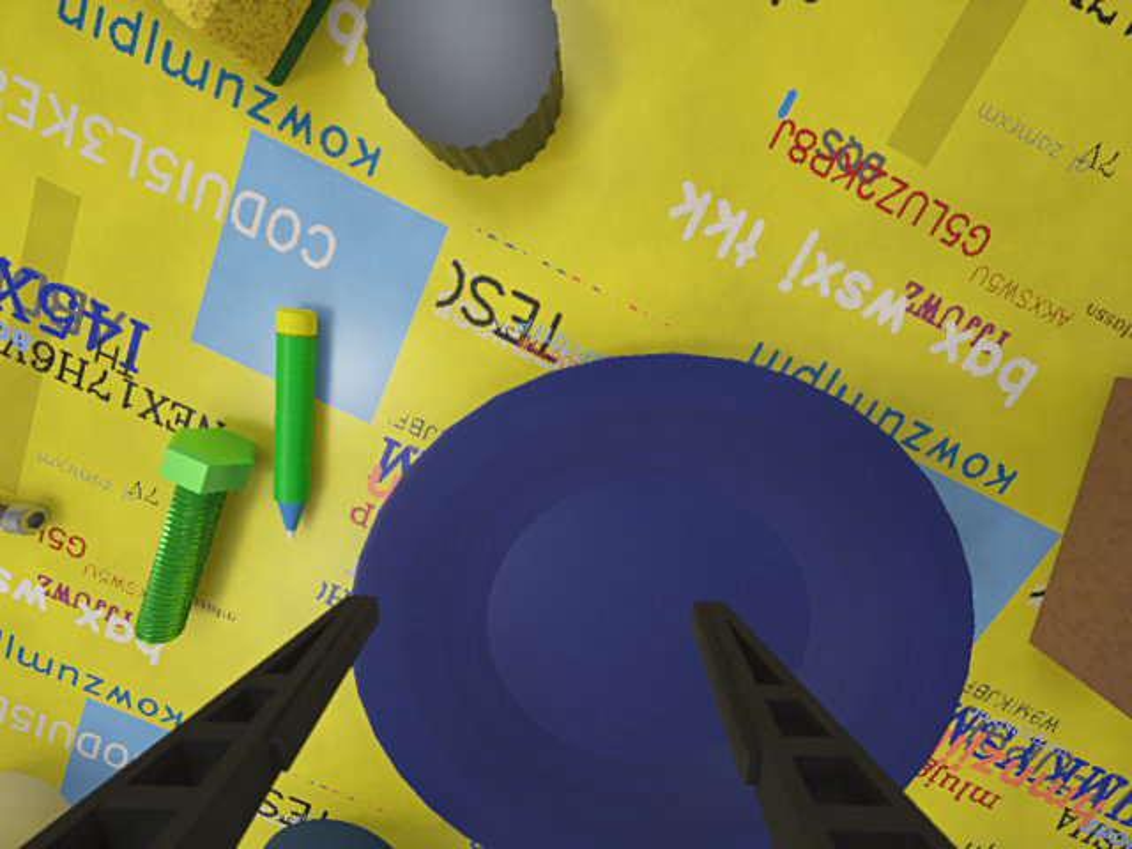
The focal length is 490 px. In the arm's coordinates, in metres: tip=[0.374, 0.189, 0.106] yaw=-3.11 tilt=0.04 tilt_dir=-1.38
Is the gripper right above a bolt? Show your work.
Bolt: pixel (190, 524)
Going straight down, the gripper lands at: (553, 492)
Error right in the image ≈ -0.128 m
Error up in the image ≈ -0.009 m
Image right, in the arm's axes = (cos(yaw), sin(yaw)) = (cos(-3.11), sin(-3.11)) = (-1.000, -0.032)
Image up, in the arm's axes = (-sin(yaw), cos(yaw)) = (0.032, -1.000)
Move = error right × image right + error up × image up = -0.128 × (-1.000, -0.032) + (-0.009) × (0.032, -1.000) = (0.128, 0.013) m
Target = tip + move = (0.374, 0.189) + (0.128, 0.013) = (0.502, 0.202) m
Distance to move = √(0.128² + 0.013²) = 0.129 m
Lined up (within 0.02 m)? 0.129 ≥ 0.02, so no
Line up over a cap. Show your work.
Cap: pixel (469, 76)
Going straight down, the gripper lands at: (553, 492)
Error right in the image ≈ -0.020 m
Error up in the image ≈ 0.125 m
Image right, in the arm's axes = (cos(yaw), sin(yaw)) = (cos(-3.11), sin(-3.11)) = (-1.000, -0.032)
Image up, in the arm's axes = (-sin(yaw), cos(yaw)) = (0.032, -1.000)
Move = error right × image right + error up × image up = -0.020 × (-1.000, -0.032) + 0.125 × (0.032, -1.000) = (0.024, -0.124) m
Target = tip + move = (0.374, 0.189) + (0.024, -0.124) = (0.398, 0.065) m
Distance to move = √(0.024² + (-0.124)²) = 0.126 m
Lined up before moving (within 0.02 m)? 0.126 ≥ 0.02, so no
